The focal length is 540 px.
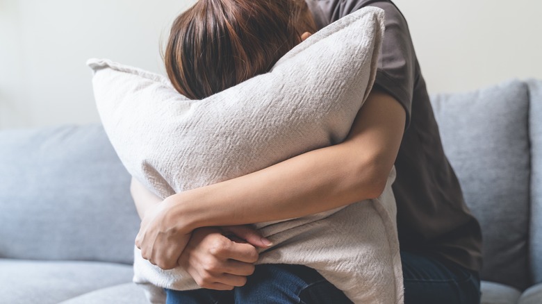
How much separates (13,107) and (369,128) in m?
1.93

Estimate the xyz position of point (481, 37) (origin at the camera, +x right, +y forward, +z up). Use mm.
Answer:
(578, 1490, 316)

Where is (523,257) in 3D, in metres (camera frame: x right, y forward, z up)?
(0.58, 1.25, -0.24)

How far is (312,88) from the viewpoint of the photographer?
2.37 feet

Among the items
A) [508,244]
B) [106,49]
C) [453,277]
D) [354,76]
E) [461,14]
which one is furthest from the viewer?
[106,49]

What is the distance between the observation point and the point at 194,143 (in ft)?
2.46

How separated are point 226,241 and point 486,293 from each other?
27.5 inches

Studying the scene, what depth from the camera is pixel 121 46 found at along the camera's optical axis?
2.01m

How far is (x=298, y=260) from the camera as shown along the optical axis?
74cm

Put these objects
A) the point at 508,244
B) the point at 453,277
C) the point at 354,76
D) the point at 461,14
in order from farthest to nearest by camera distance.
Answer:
the point at 461,14
the point at 508,244
the point at 453,277
the point at 354,76

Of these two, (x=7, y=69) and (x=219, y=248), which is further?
(x=7, y=69)

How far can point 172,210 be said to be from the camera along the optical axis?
78 centimetres

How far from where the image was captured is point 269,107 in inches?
28.6

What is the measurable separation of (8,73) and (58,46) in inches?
11.2

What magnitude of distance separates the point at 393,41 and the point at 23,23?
1788 millimetres

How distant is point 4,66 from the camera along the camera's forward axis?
2232 mm

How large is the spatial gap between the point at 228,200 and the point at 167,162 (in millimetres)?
103

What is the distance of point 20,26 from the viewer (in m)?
2.17

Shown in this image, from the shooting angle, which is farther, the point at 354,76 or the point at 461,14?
the point at 461,14

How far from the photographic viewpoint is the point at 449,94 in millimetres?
1404

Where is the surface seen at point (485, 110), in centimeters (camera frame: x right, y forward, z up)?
(52, 130, 10)

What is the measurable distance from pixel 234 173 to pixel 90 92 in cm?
150

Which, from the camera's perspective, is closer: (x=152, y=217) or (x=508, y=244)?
(x=152, y=217)
